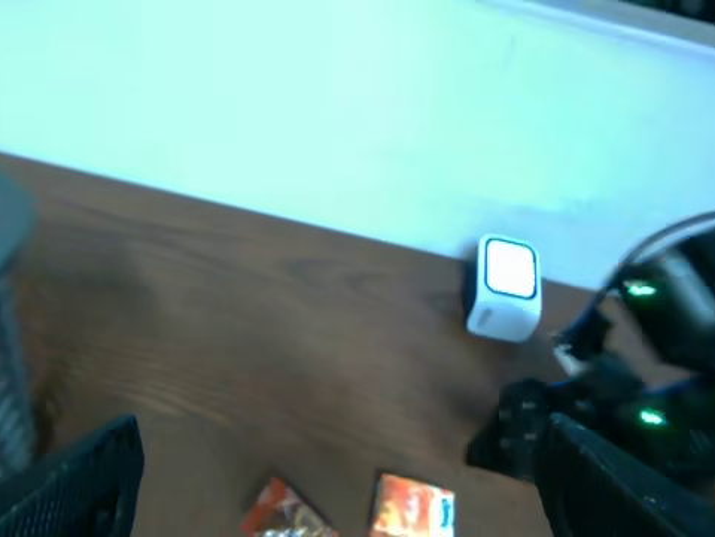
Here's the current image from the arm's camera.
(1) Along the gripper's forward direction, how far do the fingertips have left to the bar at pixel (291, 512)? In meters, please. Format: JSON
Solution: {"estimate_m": 0.208}
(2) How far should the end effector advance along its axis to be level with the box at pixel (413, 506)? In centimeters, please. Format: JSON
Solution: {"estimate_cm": 22.9}
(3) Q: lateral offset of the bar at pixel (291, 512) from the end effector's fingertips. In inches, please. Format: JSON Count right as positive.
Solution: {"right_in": -1.5}
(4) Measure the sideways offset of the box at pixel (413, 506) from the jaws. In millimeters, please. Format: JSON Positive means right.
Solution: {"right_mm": 71}
